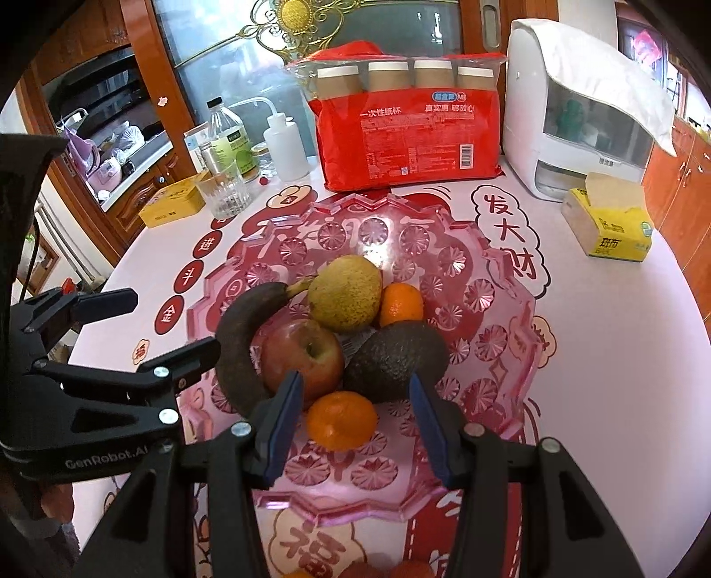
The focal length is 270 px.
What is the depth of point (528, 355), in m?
0.145
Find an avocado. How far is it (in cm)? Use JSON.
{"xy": [405, 348], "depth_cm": 17.5}
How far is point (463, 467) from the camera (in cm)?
6.4
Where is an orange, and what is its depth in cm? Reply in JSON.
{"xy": [341, 420], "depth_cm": 15.6}
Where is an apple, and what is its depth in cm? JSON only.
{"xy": [302, 346], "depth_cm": 18.5}
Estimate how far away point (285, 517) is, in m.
0.164
